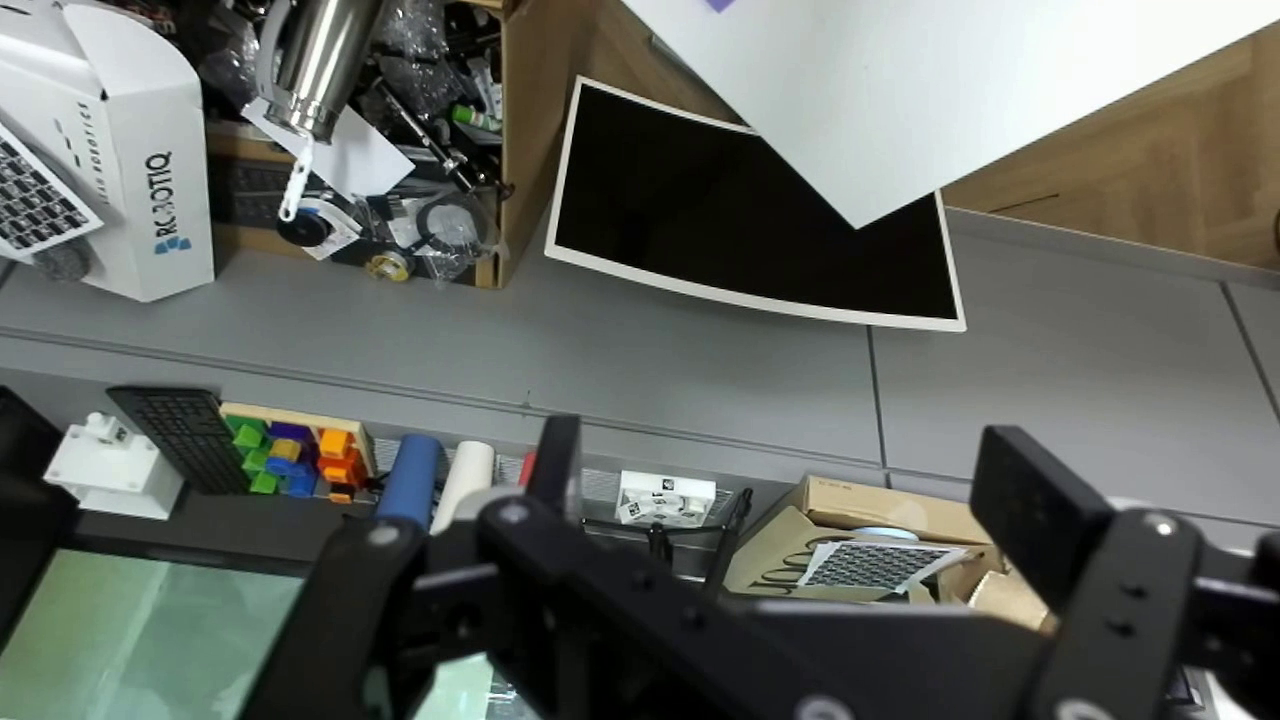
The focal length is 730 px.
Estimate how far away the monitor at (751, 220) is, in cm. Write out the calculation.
Actual span ≈ 73.0 cm
Opposite edges: (559, 164), (957, 281)
Span in pixels = sqrt((957 - 559)^2 + (281 - 164)^2) = 415 px
Depth = focal length * actual span / span in pixels = 730 * 73.0 / 415 = 128.4 cm
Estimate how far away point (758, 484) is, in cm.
122.0
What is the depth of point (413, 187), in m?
1.129
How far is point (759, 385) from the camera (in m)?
1.305
